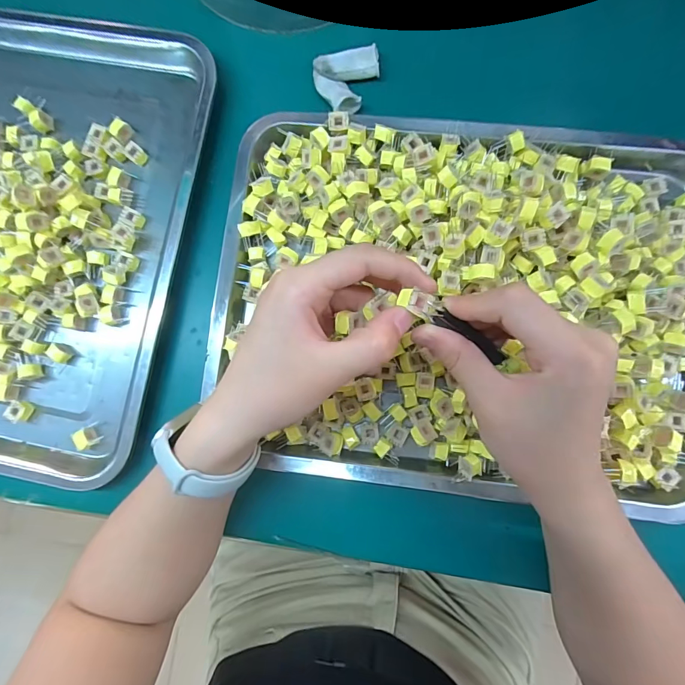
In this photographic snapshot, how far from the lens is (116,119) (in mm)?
347

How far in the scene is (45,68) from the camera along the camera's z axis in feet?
1.22

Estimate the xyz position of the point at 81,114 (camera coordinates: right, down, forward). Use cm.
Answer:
(-23.7, -20.7, 36.2)

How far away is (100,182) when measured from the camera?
34.5 centimetres

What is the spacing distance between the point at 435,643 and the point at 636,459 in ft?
0.86

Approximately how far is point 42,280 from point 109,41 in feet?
0.73

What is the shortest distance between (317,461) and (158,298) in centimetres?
18.6

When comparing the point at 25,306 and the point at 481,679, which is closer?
the point at 25,306

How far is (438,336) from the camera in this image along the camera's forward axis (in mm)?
216

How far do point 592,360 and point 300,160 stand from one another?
0.27m

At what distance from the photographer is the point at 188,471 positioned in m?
0.23

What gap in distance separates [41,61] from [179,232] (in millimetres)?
226

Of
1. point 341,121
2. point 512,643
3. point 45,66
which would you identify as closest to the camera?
point 341,121

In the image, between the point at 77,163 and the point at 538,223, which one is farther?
the point at 77,163

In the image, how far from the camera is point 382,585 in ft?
1.39

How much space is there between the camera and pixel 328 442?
311 millimetres

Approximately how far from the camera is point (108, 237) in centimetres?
34.1

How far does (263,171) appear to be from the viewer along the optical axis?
0.33m

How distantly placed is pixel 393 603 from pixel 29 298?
1.433 feet

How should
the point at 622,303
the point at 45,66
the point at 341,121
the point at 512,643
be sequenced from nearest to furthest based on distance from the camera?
the point at 622,303, the point at 341,121, the point at 45,66, the point at 512,643

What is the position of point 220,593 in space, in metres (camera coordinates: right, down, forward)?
(-0.146, 0.299, 0.476)

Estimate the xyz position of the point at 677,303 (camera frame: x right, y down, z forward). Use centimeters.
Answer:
(23.6, -2.7, 28.2)

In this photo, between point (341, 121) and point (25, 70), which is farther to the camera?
point (25, 70)
